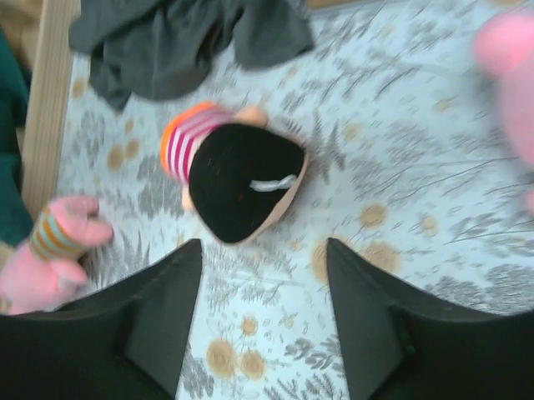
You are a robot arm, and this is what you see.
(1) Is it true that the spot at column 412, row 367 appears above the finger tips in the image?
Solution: no
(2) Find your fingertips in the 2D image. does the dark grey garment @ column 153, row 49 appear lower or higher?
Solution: higher
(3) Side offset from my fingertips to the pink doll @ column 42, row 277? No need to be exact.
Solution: left: 311 mm
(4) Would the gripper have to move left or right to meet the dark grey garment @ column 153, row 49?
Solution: left
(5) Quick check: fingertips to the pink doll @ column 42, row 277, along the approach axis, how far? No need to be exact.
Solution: roughly 128 mm
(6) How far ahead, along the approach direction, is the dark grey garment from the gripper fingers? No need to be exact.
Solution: roughly 347 mm
